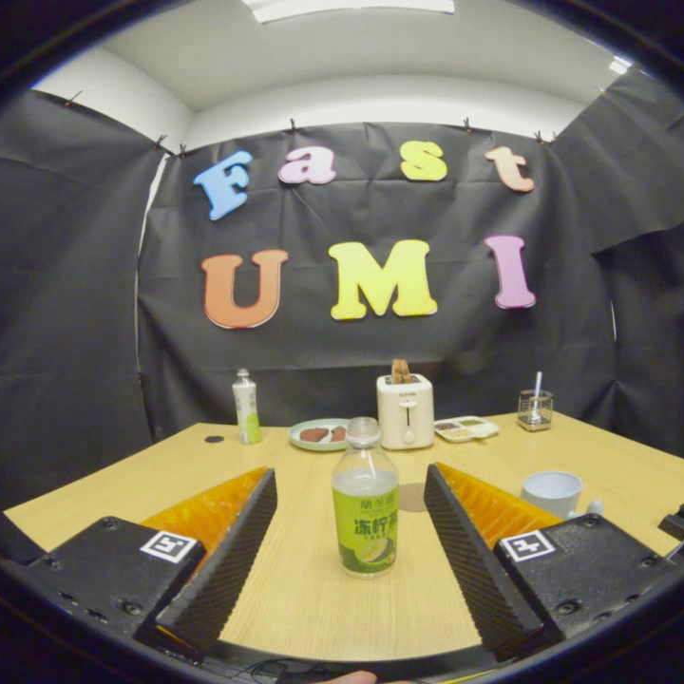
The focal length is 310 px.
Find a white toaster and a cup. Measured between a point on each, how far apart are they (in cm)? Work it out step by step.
White toaster: at (407, 400), depth ≈ 62.6 cm
Cup: at (550, 487), depth ≈ 26.4 cm
Gap across the image ≈ 13.4 cm
Depth gap = 62.6 - 26.4 = 36.2 cm
Total distance = √(gap across the image² + depth gap²) = √(13.4² + 36.2²) = 38.6 cm
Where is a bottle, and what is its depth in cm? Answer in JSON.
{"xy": [365, 473], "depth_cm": 22.9}
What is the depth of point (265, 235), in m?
0.95
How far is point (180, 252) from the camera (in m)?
0.92
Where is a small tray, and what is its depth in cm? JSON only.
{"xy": [462, 428], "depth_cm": 70.4}
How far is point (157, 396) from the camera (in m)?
0.88
